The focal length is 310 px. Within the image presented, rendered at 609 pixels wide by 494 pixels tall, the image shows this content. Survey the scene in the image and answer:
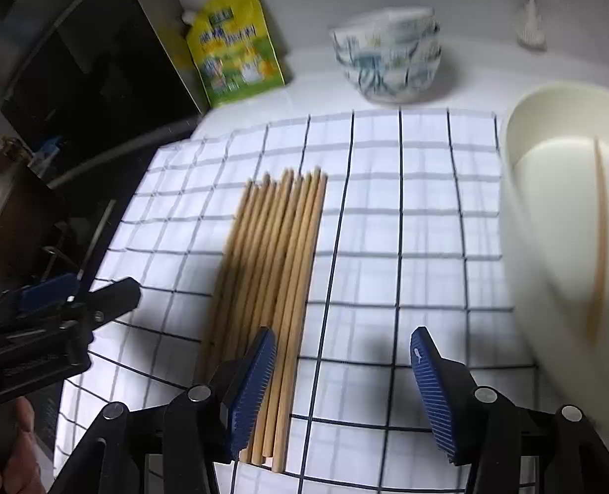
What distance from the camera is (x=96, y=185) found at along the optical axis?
1.493 feet

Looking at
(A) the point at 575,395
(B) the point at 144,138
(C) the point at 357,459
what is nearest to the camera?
(A) the point at 575,395

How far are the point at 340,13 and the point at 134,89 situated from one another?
320mm

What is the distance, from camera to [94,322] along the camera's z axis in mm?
120

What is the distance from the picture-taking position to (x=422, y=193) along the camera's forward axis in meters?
0.230

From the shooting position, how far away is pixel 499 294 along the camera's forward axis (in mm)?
171

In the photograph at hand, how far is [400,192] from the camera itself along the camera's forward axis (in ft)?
0.778

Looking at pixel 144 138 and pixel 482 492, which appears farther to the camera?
pixel 144 138

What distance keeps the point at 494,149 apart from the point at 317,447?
0.928ft

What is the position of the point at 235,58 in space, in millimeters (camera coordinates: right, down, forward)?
(-107, -272, 374)

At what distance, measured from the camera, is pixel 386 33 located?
22.0cm

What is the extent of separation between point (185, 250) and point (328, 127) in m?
0.184

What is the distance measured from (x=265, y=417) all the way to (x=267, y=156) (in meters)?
0.242

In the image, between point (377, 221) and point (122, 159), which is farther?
point (122, 159)

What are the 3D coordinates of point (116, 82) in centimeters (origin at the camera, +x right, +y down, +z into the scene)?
(-30.4, -26.0, 36.3)

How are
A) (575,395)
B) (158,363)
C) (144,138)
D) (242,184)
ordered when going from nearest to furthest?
(575,395)
(158,363)
(242,184)
(144,138)

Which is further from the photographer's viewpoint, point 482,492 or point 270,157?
point 270,157

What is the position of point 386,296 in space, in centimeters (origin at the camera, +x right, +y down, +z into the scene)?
(5.4, 3.3, 19.5)

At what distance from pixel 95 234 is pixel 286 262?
0.314 m

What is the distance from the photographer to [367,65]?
10.07 inches

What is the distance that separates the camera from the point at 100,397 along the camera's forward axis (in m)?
0.216

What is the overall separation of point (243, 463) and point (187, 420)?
0.443 ft

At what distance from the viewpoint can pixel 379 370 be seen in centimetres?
17.1
